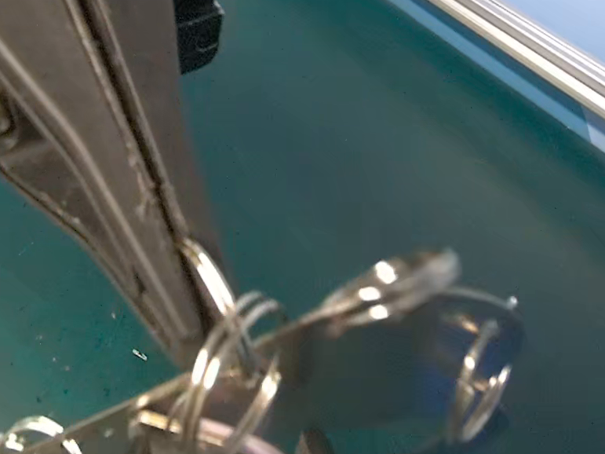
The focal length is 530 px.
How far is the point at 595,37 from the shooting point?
1.901ft

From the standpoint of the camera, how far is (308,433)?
9.3cm

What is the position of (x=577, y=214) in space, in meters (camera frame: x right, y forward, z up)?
(0.256, 0.560, 0.016)

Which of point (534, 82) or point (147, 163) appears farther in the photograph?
point (534, 82)

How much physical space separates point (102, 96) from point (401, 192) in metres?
0.473

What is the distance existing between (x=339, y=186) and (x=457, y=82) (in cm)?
22.8

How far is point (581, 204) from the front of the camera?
568mm

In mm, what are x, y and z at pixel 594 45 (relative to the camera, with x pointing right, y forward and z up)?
(295, 584, 179)

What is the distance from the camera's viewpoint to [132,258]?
83 millimetres

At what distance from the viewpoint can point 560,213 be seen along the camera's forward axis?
1.824ft

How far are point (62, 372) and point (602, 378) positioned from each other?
16.06 inches

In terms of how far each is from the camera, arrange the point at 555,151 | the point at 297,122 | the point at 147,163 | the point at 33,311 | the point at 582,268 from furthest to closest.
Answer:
the point at 555,151 > the point at 297,122 > the point at 582,268 > the point at 33,311 > the point at 147,163

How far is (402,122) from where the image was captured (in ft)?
1.951

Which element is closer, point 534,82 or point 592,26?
point 592,26

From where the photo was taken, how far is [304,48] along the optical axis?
644 millimetres

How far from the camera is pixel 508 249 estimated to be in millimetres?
519

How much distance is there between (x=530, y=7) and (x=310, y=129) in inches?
10.93
